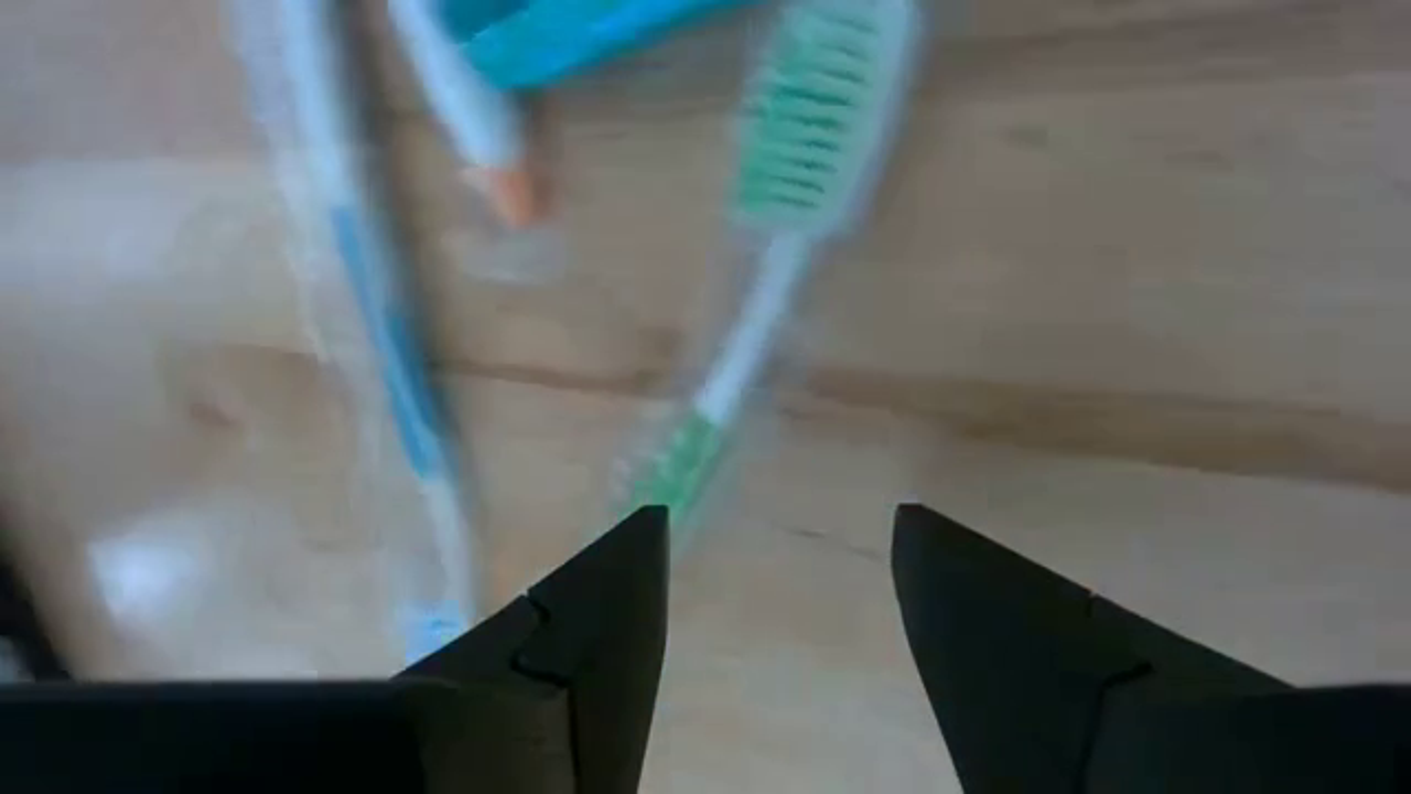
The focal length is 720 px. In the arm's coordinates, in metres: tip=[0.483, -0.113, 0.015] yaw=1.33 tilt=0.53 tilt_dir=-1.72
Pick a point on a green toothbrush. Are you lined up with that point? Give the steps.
Green toothbrush: pixel (759, 287)
Spot straight below the gripper: (818, 483)
Error right in the image ≈ -0.011 m
Error up in the image ≈ 0.033 m
Image right, in the arm's axes = (cos(yaw), sin(yaw)) = (cos(1.33), sin(1.33)) = (0.238, 0.971)
Image up, in the arm's axes = (-sin(yaw), cos(yaw)) = (-0.971, 0.238)
Move = error right × image right + error up × image up = -0.011 × (0.238, 0.971) + 0.033 × (-0.971, 0.238) = (-0.035, -0.003) m
Goal = tip + move = (0.483, -0.113) + (-0.035, -0.003) = (0.448, -0.116) m
Length of the move = √((-0.035)² + (-0.003)²) = 0.035 m
Lined up (within 0.02 m)? 0.035 ≥ 0.02, so no
